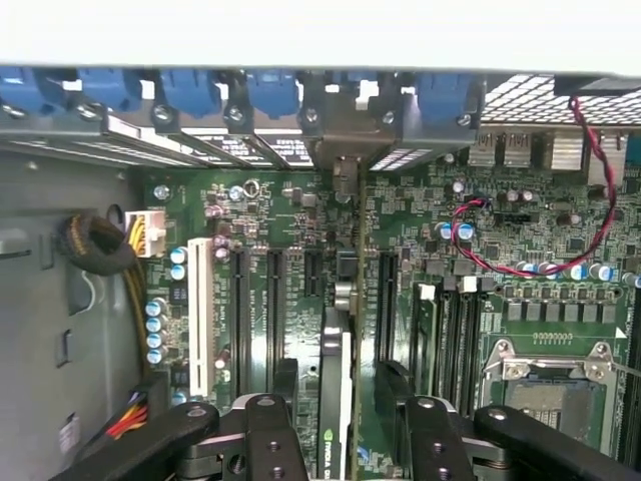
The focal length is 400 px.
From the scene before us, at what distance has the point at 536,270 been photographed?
0.698 ft

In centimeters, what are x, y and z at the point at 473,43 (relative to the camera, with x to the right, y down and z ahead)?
(2.5, -3.3, 6.4)

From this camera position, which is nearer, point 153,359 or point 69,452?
point 69,452

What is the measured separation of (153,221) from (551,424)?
24.9 cm

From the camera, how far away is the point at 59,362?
0.165 m

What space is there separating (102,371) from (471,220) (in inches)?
8.16

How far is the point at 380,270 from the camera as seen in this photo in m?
0.217

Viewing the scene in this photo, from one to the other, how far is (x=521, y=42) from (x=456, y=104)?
0.103 feet

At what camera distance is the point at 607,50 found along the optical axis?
0.209ft

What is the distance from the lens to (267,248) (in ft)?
0.721

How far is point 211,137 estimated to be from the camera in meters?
0.122

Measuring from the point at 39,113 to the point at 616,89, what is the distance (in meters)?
0.137

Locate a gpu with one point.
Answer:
[341, 331]

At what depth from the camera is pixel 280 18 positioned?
6.3 centimetres

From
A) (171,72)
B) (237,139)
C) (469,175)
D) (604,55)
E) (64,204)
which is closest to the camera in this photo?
(604,55)

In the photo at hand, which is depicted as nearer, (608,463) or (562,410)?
(608,463)

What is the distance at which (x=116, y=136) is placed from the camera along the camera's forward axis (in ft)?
0.381

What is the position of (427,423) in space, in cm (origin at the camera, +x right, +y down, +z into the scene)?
(2.6, 4.2, 9.3)
